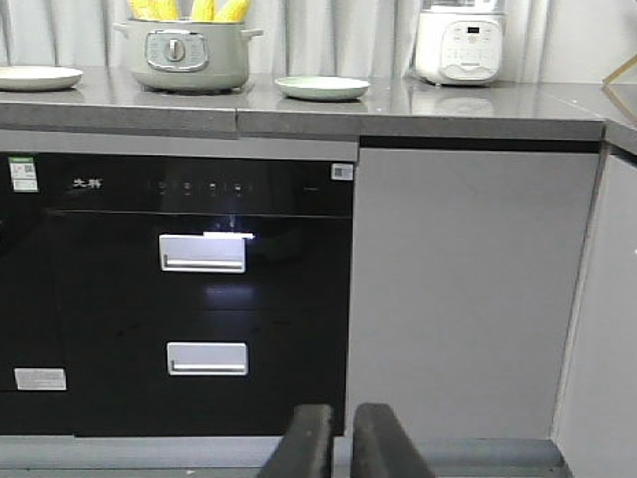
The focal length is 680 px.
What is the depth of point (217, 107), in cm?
124.5
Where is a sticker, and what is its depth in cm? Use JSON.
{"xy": [30, 378], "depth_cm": 143.7}
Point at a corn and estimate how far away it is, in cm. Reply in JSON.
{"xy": [203, 3], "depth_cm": 146.4}
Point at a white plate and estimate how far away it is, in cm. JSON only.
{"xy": [8, 78], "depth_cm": 128.6}
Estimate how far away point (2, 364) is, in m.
1.419
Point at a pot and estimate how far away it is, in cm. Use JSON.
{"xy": [176, 55], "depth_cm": 131.1}
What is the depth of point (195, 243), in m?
1.335
